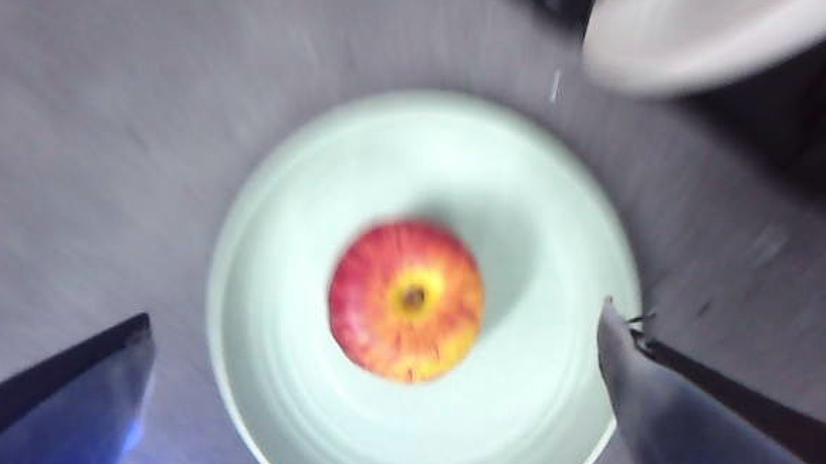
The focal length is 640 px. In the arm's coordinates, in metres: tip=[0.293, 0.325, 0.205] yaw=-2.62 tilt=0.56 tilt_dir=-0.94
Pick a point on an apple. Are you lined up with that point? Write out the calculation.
Apple: pixel (405, 295)
Spot straight below the gripper: (399, 330)
Offset right in the picture ≈ 0.001 m
Offset up in the picture ≈ 0.014 m
Picture right, in the arm's axes = (cos(yaw), sin(yaw)) = (cos(-2.62), sin(-2.62)) = (-0.867, -0.498)
Picture up, in the arm's axes = (-sin(yaw), cos(yaw)) = (0.498, -0.867)
Move = offset right · picture right + offset up · picture up = 0.001 · (-0.867, -0.498) + 0.014 · (0.498, -0.867) = (0.006, -0.013) m
New position = tip + move = (0.293, 0.325) + (0.006, -0.013) = (0.299, 0.312) m
Length of the move = √(0.006² + (-0.013)²) = 0.014 m
Lined up (within 0.02 m)? 0.014 < 0.02, so yes
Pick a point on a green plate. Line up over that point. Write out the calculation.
Green plate: pixel (487, 442)
Spot straight below the gripper: (399, 330)
Offset right in the picture ≈ 0.040 m
Offset up in the picture ≈ -0.052 m
Picture right, in the arm's axes = (cos(yaw), sin(yaw)) = (cos(-2.62), sin(-2.62)) = (-0.867, -0.498)
Picture up, in the arm's axes = (-sin(yaw), cos(yaw)) = (0.498, -0.867)
Move = offset right · picture right + offset up · picture up = 0.040 · (-0.867, -0.498) + (-0.052) · (0.498, -0.867) = (-0.061, 0.025) m
New position = tip + move = (0.293, 0.325) + (-0.061, 0.025) = (0.232, 0.350) m
Length of the move = √((-0.061)² + 0.025²) = 0.066 m
Lined up before the move (within 0.02 m)? 0.066 ≥ 0.02, so no
